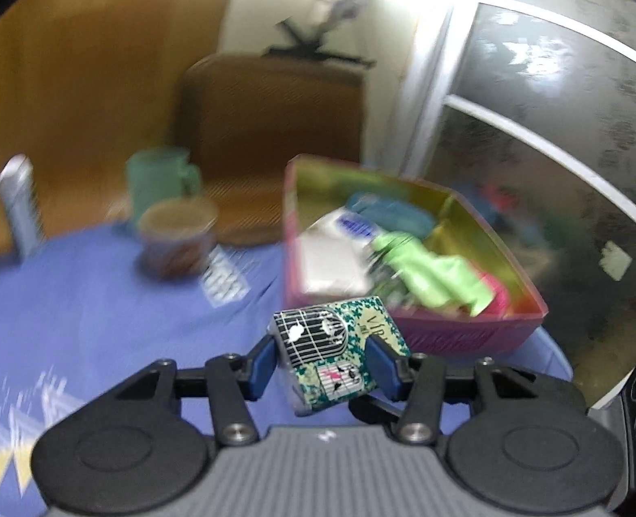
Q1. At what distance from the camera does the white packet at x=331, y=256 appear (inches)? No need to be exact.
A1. Maybe 13 in.

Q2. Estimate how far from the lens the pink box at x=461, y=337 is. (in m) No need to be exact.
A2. Maybe 0.26 m.

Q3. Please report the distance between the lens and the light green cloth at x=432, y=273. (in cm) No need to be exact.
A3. About 33 cm from the camera.

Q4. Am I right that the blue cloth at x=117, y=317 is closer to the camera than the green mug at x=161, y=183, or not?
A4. Yep

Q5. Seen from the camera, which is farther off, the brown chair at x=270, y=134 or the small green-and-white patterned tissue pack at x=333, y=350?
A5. Farther: the brown chair

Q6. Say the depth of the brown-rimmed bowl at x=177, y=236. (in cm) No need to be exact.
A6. Somewhere near 27 cm.

